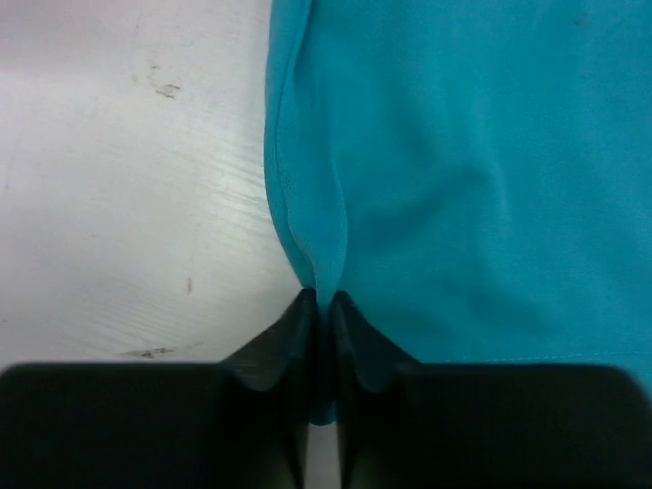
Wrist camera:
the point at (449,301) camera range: 15 centimeters.
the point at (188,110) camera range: 16 centimeters.
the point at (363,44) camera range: 16 centimeters.
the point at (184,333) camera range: 15 centimeters.
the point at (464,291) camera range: 15 centimeters.
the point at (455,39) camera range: 16 centimeters.
